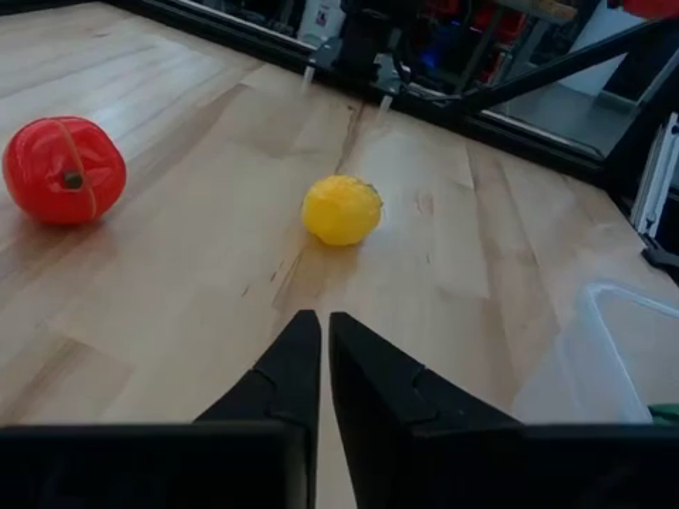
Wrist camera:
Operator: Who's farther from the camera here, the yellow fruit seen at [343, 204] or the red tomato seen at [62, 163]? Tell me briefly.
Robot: It's the yellow fruit.
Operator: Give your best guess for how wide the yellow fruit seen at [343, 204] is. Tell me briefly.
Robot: About 4.6 cm across.
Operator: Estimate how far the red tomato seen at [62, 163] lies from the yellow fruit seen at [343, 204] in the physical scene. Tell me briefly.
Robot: Roughly 15.9 cm in a straight line.
